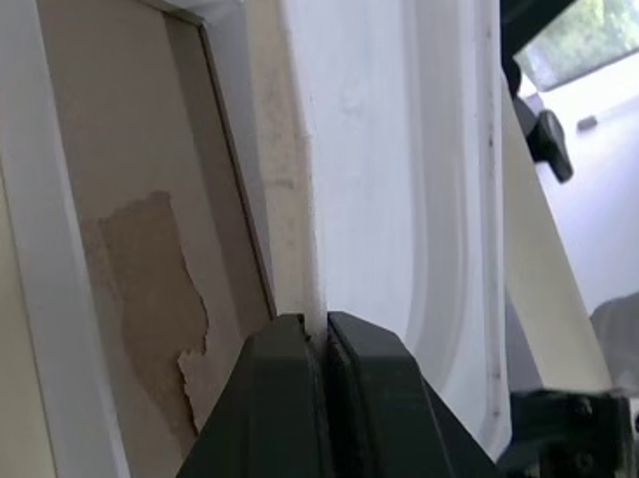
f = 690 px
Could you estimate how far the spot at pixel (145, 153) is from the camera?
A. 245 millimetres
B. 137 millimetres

A. 245 millimetres

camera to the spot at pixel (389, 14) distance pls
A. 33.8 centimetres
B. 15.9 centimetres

B. 15.9 centimetres

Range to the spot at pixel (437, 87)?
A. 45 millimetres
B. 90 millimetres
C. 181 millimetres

C. 181 millimetres

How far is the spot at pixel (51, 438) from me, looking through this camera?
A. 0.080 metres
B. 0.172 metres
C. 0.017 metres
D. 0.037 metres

B. 0.172 metres

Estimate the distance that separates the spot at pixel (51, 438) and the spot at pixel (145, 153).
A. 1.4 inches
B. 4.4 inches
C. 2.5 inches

B. 4.4 inches

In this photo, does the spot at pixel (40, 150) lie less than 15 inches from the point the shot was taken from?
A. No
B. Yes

B. Yes

